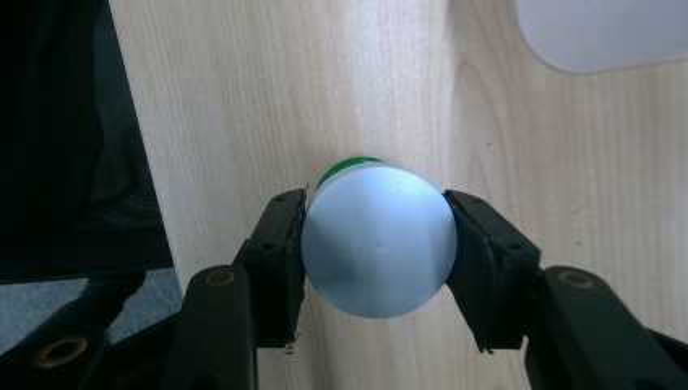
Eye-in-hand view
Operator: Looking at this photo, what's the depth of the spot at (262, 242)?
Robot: roughly 7.4 centimetres
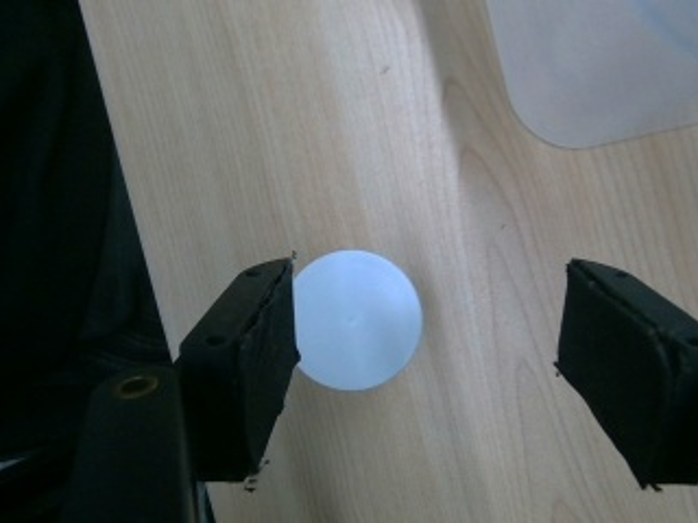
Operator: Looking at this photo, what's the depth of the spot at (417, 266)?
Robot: roughly 18.8 centimetres
